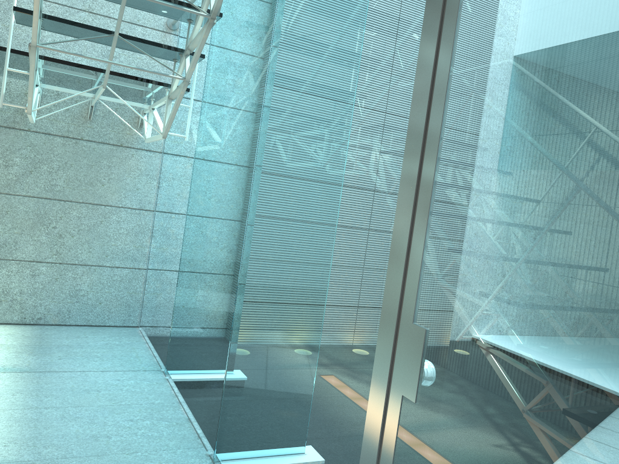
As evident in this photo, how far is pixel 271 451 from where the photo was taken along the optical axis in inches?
61.5

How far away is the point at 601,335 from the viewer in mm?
703

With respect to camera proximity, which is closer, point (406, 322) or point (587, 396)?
point (587, 396)

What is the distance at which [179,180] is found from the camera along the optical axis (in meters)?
3.07

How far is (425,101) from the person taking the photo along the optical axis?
109 cm

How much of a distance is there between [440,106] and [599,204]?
404 mm

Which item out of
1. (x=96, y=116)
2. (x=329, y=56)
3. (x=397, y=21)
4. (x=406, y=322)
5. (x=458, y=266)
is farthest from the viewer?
(x=96, y=116)

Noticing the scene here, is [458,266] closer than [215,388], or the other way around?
[458,266]

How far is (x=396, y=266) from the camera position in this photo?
1.11 m

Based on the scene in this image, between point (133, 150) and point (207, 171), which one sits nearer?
point (207, 171)

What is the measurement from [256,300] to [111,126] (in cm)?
221

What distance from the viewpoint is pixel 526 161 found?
33.3 inches

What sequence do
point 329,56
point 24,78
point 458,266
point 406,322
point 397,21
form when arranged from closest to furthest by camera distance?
point 458,266, point 406,322, point 397,21, point 329,56, point 24,78

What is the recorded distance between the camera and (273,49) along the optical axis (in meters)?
1.95

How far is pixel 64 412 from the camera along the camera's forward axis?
2240mm

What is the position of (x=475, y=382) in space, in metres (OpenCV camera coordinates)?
(0.28, 0.28, 0.89)

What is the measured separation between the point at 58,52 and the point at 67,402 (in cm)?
215

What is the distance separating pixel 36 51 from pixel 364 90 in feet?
5.20

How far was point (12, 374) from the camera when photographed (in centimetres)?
257

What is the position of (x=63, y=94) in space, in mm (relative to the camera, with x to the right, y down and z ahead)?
(-1548, -750, 3376)

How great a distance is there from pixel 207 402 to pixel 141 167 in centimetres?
195

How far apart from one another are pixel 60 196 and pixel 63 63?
3.63ft

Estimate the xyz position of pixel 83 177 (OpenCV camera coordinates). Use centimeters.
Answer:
(-146, -23, 346)
